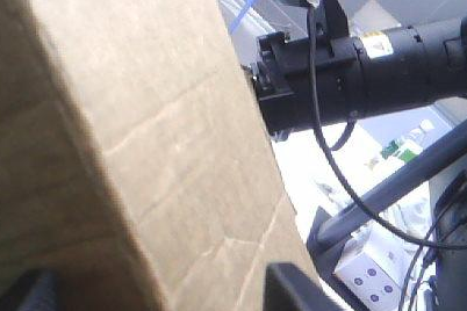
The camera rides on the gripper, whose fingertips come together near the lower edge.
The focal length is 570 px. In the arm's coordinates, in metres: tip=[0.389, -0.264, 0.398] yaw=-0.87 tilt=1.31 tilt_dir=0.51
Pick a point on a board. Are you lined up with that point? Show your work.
Board: at (20, 138)
Where the gripper would land if lowered straight down: (162, 306)
Gap right in the picture ≈ -0.042 m
Gap up in the picture ≈ 0.012 m
Picture right, in the arm's axes = (cos(yaw), sin(yaw)) = (cos(-0.87), sin(-0.87)) = (0.645, -0.764)
Picture up, in the arm's axes = (-sin(yaw), cos(yaw)) = (0.764, 0.645)
Move = gap right · picture right + gap up · picture up = -0.042 · (0.645, -0.764) + 0.012 · (0.764, 0.645) = (-0.018, 0.040) m
New position = tip + move = (0.389, -0.264) + (-0.018, 0.040) = (0.371, -0.224) m
Length of the move = √((-0.018)² + 0.040²) = 0.044 m
Lined up (within 0.02 m)? 0.044 ≥ 0.02, so no
